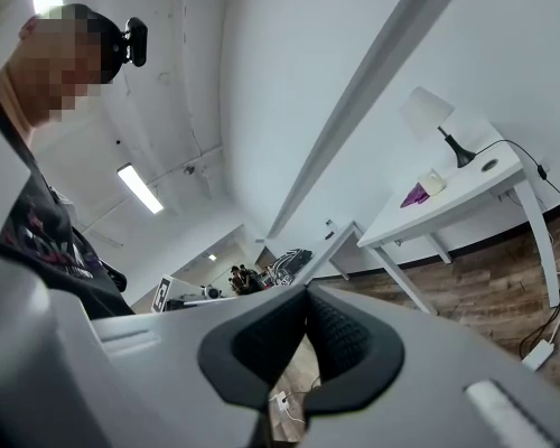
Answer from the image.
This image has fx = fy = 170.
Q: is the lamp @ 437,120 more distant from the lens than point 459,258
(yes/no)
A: No
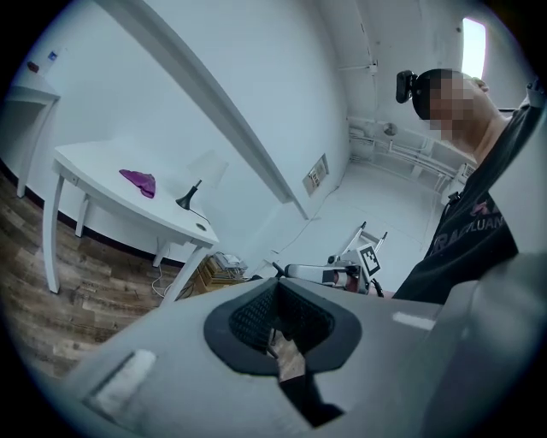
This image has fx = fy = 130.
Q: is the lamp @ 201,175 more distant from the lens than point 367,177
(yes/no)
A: No
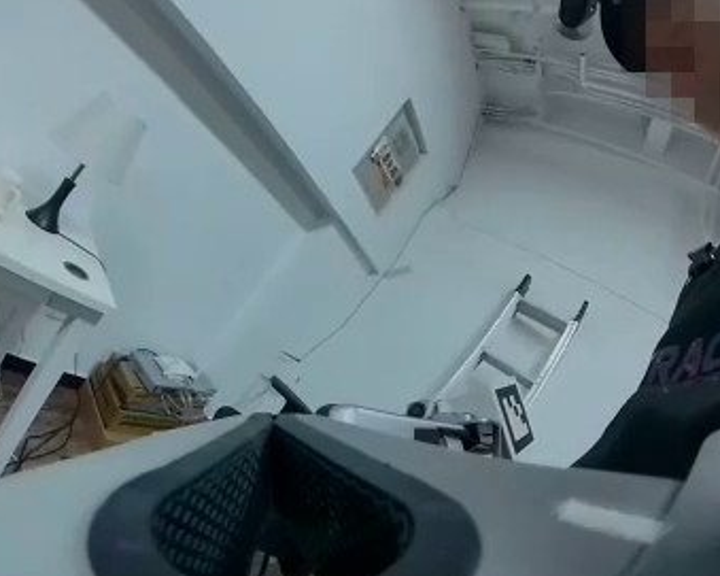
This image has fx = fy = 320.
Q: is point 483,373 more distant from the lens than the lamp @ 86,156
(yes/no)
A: Yes
